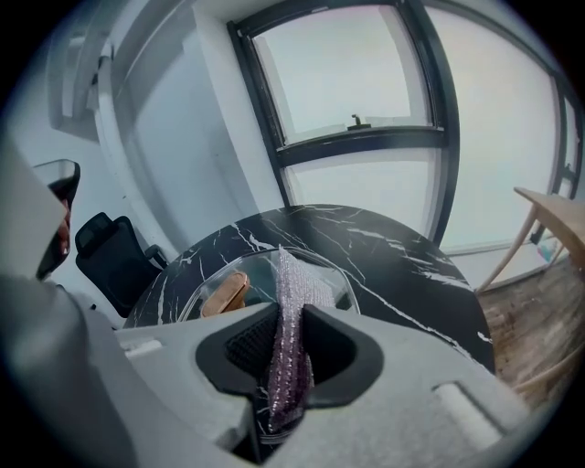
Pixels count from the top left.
viewer distance to the scrub cloth: 8.9 cm
